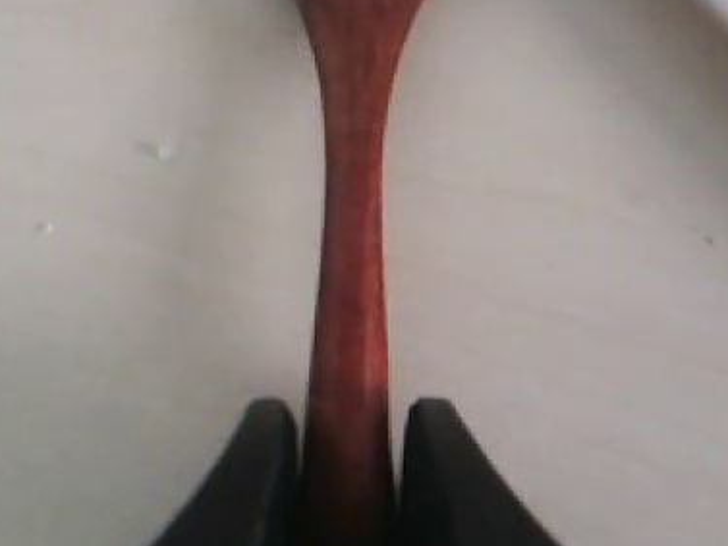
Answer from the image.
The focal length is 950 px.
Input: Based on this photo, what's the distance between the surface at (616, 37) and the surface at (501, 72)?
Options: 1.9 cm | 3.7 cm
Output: 1.9 cm
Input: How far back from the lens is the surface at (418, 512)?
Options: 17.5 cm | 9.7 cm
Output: 9.7 cm
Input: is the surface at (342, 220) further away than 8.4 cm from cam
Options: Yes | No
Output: Yes
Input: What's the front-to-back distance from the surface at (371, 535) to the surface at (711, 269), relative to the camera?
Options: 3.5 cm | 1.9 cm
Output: 3.5 cm
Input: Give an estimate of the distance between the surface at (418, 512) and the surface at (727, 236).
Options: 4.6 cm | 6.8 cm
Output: 6.8 cm
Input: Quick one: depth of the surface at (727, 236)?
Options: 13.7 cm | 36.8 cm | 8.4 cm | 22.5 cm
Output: 13.7 cm
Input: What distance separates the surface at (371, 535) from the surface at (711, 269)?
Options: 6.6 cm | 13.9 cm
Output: 6.6 cm
